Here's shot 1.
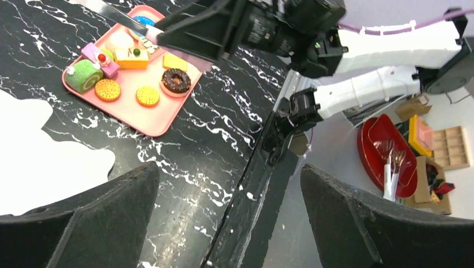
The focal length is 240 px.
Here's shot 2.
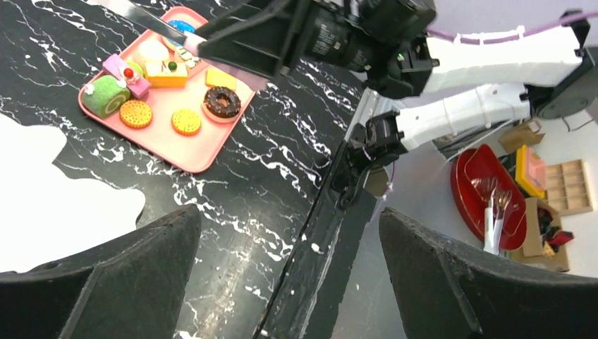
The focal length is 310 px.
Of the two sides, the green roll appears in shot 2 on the left.
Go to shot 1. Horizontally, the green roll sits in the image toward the left.
